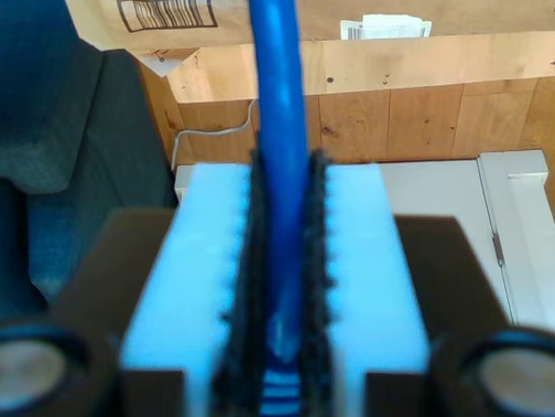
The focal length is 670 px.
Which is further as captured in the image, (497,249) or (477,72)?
(497,249)

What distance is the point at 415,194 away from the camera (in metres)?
2.08

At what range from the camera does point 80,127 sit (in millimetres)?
1245

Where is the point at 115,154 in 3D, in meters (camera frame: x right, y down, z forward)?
(-0.347, -0.115, 1.452)

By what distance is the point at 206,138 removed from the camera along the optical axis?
6.714 feet

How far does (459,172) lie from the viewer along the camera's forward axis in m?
2.10

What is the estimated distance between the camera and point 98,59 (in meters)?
1.35

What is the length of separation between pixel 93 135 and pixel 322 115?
2.755 feet

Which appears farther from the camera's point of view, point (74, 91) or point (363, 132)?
point (363, 132)

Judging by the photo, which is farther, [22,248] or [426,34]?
[22,248]

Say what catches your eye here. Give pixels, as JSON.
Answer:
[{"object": "floppy cable", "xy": [273, 121]}]

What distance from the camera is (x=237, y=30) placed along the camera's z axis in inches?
22.84

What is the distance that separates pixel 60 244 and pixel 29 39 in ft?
1.21

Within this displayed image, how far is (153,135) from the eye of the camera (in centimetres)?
181.3

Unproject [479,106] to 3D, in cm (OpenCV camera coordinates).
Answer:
(58.2, -29.4, 191.0)

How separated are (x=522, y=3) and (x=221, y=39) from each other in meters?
0.26

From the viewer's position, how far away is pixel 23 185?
1157 millimetres

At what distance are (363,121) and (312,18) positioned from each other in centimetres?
145.3
